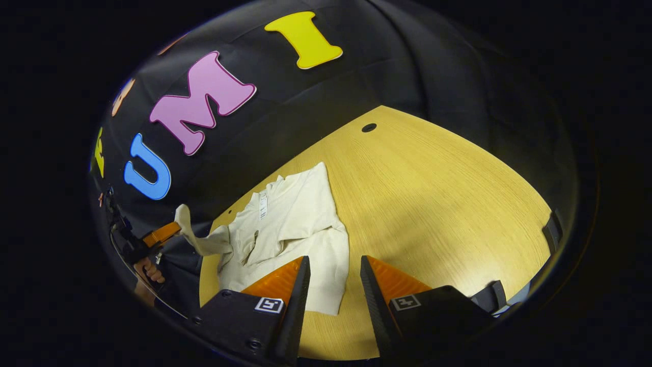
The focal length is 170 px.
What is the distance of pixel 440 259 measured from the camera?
167 millimetres

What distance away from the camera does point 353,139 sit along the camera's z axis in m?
0.508

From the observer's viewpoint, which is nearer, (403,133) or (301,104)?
(403,133)

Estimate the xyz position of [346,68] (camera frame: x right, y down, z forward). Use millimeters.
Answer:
(69, -487, 435)

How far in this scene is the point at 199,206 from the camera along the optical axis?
0.631 metres

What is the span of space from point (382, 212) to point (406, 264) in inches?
4.62

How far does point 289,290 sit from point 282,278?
20mm

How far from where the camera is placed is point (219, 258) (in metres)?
0.503

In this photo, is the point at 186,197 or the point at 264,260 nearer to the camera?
the point at 264,260

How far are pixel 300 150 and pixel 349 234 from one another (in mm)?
474

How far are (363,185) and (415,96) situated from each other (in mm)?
543

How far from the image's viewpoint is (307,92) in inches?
18.63

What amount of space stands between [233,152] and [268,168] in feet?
0.573

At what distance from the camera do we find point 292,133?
57.7 cm

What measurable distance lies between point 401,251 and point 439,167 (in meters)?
0.194

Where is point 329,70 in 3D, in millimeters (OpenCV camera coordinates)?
(8, -461, 430)

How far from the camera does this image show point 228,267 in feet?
1.368

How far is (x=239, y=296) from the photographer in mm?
64

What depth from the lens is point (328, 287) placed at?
0.224m

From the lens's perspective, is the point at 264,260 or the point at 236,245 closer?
the point at 264,260

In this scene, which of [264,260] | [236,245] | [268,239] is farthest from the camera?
[236,245]

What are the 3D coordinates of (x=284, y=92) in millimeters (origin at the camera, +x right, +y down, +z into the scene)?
(-140, -360, 447)

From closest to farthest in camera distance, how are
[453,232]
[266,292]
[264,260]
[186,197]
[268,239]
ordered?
[266,292] → [453,232] → [264,260] → [268,239] → [186,197]
